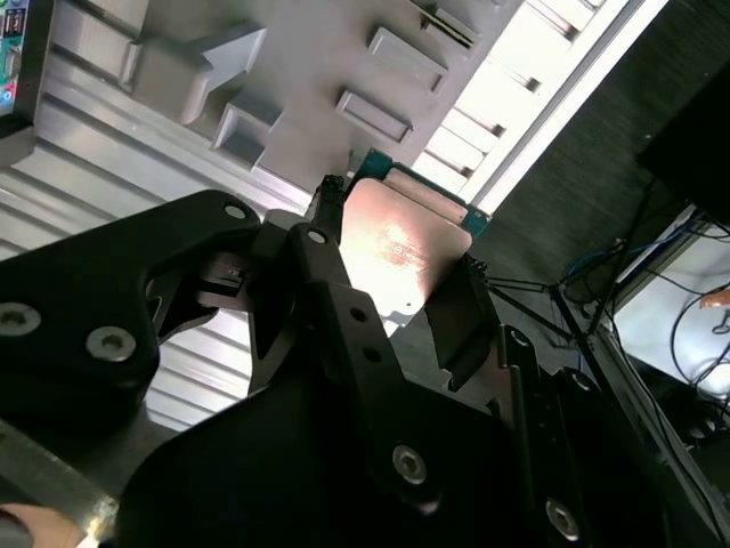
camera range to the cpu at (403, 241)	14.2 cm
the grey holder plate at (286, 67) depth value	32.4 cm
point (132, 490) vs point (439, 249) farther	point (439, 249)
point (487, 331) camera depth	12.5 cm
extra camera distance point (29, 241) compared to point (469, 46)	12.8 cm
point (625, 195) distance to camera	126.0 cm
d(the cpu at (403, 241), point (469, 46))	21.0 cm
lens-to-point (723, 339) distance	136.5 cm
